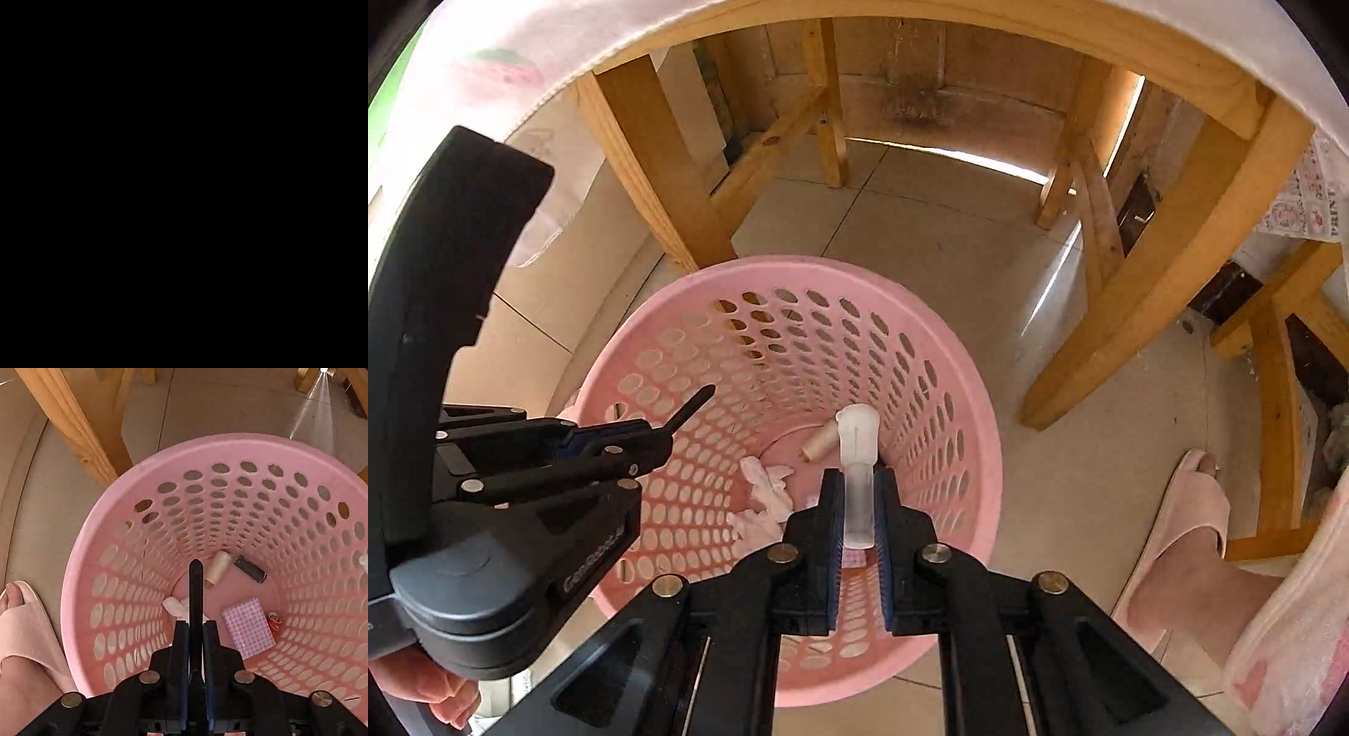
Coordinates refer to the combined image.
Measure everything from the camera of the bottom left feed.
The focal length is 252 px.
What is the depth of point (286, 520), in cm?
23.4
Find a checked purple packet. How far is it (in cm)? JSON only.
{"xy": [248, 627], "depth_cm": 32.2}
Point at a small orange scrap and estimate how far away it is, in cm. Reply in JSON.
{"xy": [275, 619], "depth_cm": 33.7}
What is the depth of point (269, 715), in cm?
6.1
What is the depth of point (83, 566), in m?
0.14
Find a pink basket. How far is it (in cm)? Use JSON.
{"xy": [96, 519], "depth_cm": 14.3}
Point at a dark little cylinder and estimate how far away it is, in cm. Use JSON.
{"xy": [250, 569], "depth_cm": 34.9}
